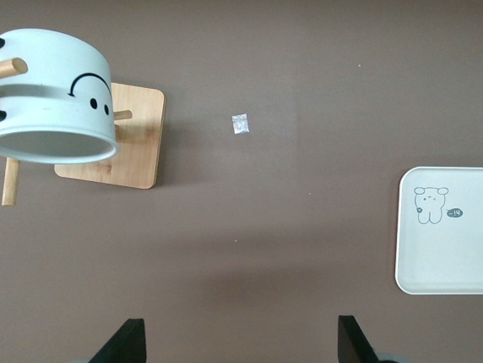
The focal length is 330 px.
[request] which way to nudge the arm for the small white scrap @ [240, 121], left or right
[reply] Left.
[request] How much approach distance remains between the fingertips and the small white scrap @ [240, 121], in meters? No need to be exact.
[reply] 0.39 m.
